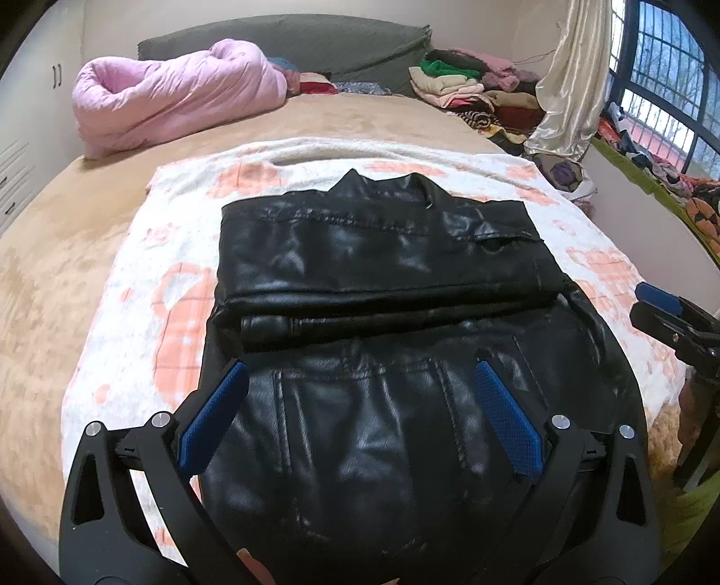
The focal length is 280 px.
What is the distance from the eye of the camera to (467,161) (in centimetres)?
66.0

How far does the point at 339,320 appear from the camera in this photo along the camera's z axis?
0.756 feet

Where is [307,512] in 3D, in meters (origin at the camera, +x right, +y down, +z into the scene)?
(-0.033, 0.143, 0.131)

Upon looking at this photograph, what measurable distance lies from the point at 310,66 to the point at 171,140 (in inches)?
50.67

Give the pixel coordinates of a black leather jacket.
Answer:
[369, 251]

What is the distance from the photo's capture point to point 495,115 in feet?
4.517

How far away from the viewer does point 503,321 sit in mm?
268

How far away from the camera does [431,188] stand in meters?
0.408

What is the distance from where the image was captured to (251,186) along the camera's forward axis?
41.3 cm

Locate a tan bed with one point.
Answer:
(54,251)

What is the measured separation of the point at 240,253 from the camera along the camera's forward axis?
0.805 feet

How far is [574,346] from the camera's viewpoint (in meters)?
0.244

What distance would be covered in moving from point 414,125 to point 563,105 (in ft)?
4.464

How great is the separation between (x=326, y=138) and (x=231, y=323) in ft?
1.725

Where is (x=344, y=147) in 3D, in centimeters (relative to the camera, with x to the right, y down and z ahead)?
(-3.0, -29.4, 53.3)

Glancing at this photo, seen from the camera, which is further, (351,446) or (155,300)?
(155,300)

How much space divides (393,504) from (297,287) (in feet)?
0.597

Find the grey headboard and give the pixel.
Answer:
(293, 40)

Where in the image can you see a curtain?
(572, 81)

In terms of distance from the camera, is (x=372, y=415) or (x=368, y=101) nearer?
(x=372, y=415)

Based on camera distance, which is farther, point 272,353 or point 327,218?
point 327,218

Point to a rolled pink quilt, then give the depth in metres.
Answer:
[171,99], 0.564 metres
